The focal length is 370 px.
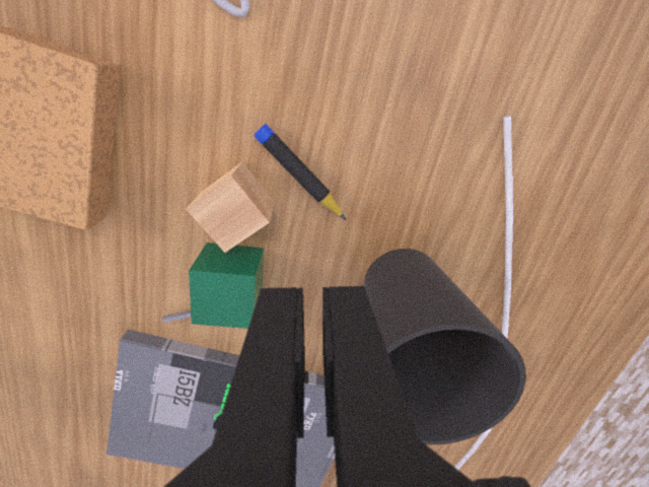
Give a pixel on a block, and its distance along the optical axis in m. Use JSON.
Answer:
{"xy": [232, 207], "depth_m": 0.230}

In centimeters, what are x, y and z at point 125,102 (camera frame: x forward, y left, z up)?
(23.8, 12.8, 9.0)

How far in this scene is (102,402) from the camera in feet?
1.14

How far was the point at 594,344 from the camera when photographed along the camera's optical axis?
328 millimetres

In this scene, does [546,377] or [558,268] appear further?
[546,377]

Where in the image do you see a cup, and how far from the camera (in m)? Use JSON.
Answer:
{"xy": [443, 363], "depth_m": 0.255}

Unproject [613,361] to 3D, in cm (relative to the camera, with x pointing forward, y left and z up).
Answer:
(33.7, -26.1, -10.7)

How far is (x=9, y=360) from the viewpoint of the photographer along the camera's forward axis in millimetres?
326

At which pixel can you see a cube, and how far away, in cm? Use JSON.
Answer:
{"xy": [225, 285], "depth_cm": 24.7}

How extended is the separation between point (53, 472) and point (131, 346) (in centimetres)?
21.8

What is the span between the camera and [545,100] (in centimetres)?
24.1

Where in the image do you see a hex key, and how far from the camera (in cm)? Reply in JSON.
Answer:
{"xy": [176, 316], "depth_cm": 30.2}

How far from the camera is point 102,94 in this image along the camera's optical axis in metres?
0.22

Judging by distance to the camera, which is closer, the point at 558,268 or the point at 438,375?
the point at 438,375

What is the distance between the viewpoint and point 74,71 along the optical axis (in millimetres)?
205

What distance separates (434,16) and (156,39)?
0.17 meters

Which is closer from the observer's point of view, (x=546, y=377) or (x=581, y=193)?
(x=581, y=193)

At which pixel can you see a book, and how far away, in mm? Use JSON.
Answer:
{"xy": [189, 402], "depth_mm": 331}

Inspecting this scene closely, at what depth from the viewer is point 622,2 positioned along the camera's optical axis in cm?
21.9

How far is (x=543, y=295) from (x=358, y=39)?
24.4 cm

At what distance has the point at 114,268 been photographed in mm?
289

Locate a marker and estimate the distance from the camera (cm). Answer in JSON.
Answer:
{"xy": [296, 167], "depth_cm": 24.6}

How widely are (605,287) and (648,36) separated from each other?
0.18 m
